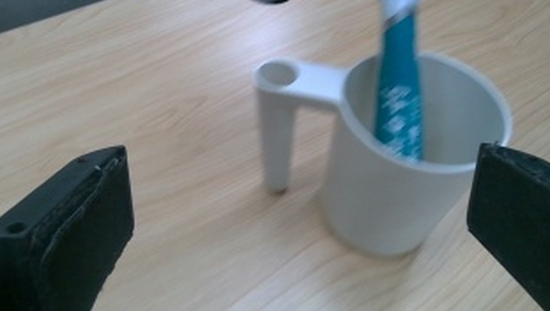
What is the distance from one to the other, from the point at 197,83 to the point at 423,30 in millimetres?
223

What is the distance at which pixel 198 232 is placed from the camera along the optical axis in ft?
0.79

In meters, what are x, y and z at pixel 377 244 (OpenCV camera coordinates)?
(0.060, 0.052, 0.229)

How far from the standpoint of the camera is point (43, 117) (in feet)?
0.96

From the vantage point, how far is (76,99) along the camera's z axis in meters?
0.30

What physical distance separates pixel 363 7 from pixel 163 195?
0.28m

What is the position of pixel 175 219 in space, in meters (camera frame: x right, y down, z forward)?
(-0.064, 0.041, 0.245)

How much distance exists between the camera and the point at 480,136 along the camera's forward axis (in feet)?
0.64

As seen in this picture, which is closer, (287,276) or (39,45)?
(287,276)

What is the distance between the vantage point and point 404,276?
0.752ft

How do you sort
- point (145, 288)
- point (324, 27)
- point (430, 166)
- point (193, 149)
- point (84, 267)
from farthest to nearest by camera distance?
point (324, 27)
point (193, 149)
point (145, 288)
point (430, 166)
point (84, 267)

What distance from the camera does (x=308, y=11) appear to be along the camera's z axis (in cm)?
38.7

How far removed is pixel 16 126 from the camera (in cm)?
28.8

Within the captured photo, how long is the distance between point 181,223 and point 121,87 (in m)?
0.14

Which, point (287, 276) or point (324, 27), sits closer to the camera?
point (287, 276)

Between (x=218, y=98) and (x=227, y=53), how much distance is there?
0.182ft

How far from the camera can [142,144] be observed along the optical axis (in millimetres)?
280
